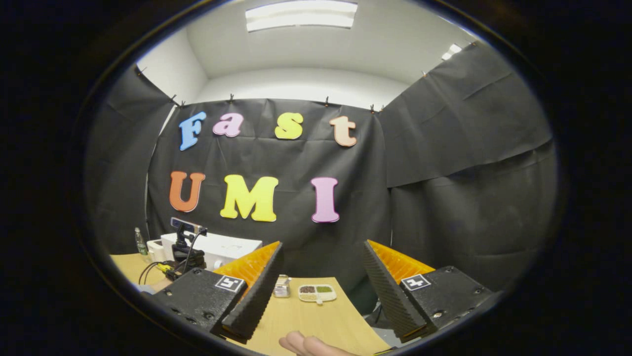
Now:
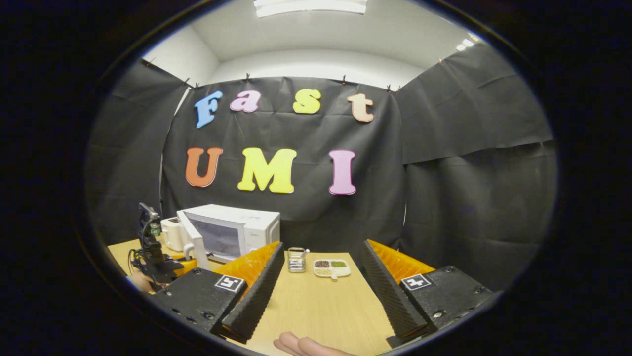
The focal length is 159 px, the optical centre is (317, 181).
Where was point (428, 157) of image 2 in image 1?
[413, 180]
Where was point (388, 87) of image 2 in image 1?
[371, 107]
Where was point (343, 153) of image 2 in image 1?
[325, 180]
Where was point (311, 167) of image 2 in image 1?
[293, 195]
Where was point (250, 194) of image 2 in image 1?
[232, 222]
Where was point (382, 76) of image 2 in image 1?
[366, 96]
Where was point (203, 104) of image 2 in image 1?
[187, 125]
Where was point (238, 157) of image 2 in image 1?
[220, 184]
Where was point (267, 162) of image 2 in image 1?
[249, 190]
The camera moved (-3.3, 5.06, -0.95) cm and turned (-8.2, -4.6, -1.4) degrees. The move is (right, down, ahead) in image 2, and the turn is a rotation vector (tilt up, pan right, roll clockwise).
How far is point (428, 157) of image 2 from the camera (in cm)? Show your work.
Same point in image 1: (413, 180)
Lens distortion: too large to triangulate
Depth by eye ≈ 75.0 cm
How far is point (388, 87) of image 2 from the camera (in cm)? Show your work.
Same point in image 1: (371, 107)
Lens distortion: too large to triangulate
Depth by eye ≈ 110.3 cm
